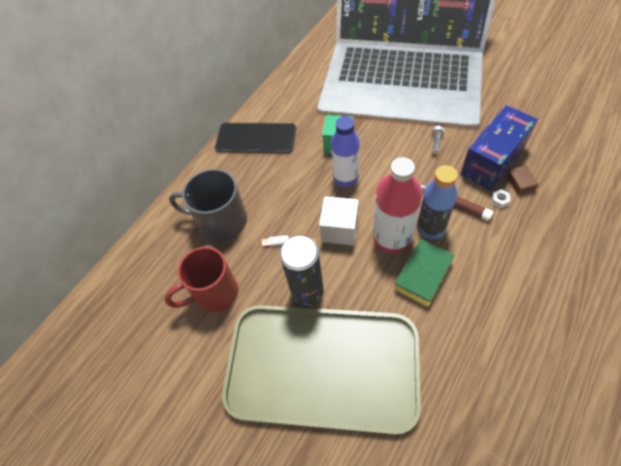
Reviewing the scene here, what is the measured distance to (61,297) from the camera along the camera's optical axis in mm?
994

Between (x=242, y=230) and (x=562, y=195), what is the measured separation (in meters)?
0.56

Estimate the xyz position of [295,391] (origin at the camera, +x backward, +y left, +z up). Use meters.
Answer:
(-0.631, 0.021, -0.225)

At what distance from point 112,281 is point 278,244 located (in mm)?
289

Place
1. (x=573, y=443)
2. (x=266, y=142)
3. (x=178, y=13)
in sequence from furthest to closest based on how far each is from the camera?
(x=178, y=13) → (x=266, y=142) → (x=573, y=443)

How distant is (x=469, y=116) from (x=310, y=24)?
30.28 inches

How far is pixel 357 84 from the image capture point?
933 millimetres

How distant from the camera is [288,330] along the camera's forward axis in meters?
0.68

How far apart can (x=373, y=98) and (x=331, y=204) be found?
0.30 m

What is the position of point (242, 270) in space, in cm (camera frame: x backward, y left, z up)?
(-74.2, 11.4, -6.2)

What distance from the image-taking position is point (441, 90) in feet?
2.96

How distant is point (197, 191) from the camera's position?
767mm

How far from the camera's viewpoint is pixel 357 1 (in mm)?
950

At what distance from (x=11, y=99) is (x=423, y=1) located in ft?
2.60

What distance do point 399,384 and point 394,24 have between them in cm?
74.4

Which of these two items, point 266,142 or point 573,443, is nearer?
point 573,443

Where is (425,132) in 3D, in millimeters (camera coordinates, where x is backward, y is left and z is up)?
(-865, -224, 195)

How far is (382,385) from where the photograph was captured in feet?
2.05

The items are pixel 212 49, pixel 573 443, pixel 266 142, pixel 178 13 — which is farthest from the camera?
pixel 212 49

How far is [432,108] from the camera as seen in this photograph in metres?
0.88

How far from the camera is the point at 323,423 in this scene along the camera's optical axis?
596 millimetres

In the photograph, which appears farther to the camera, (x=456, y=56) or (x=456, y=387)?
(x=456, y=56)
